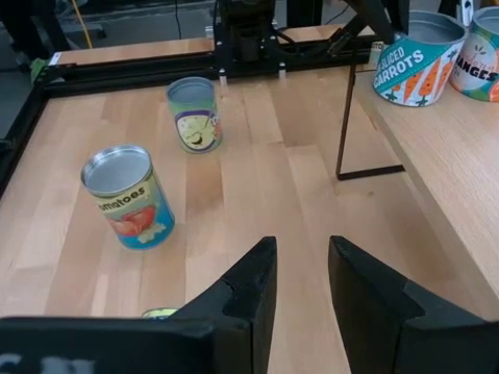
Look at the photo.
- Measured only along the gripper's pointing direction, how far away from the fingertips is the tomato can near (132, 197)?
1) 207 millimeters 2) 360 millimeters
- 1
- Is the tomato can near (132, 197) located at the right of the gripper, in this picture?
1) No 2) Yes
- 1
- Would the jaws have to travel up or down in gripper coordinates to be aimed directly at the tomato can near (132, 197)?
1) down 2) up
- 1
